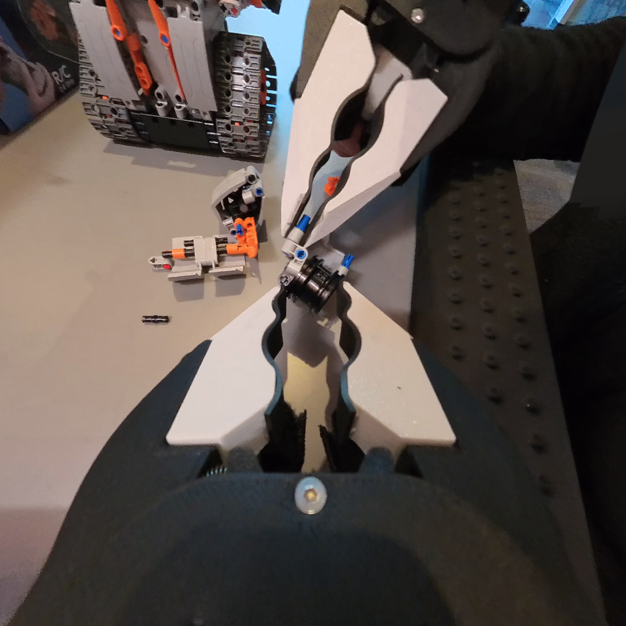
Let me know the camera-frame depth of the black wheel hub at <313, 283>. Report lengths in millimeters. 141
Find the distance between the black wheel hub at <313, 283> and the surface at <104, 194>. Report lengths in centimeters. 22.6
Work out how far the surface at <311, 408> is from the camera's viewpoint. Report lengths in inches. 6.7
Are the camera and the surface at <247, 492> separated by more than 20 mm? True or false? True.
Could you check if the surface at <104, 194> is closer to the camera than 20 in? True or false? True.
